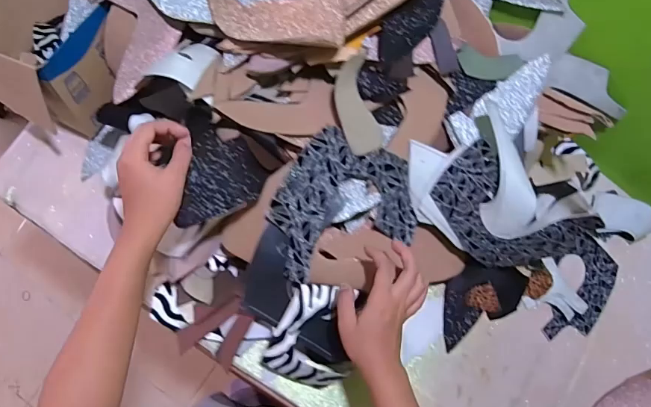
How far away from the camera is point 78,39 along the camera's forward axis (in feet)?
1.604

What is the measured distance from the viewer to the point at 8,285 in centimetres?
119.6

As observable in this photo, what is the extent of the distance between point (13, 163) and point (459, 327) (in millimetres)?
720

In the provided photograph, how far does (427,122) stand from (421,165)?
5.8 centimetres

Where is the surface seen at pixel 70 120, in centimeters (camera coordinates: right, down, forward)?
(-35.6, -12.2, 57.2)

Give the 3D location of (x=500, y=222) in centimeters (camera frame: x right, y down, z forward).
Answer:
(21.6, 2.1, 53.7)

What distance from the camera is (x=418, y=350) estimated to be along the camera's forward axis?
0.588 meters

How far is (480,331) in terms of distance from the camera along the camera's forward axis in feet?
1.987

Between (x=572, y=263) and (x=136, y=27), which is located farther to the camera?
(x=572, y=263)

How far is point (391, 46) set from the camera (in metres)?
0.538

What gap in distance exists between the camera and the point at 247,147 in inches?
20.90

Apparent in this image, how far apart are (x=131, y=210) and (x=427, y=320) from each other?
40.8cm

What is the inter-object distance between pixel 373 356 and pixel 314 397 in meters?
0.143

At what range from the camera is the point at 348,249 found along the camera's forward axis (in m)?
0.544

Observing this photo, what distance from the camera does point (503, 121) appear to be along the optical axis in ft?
1.712

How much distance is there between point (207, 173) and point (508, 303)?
0.453 meters

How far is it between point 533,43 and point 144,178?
1.809ft

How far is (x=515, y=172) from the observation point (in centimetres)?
51.8

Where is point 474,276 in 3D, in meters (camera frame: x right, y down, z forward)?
(0.213, 0.100, 0.621)

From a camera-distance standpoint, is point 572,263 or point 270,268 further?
point 572,263
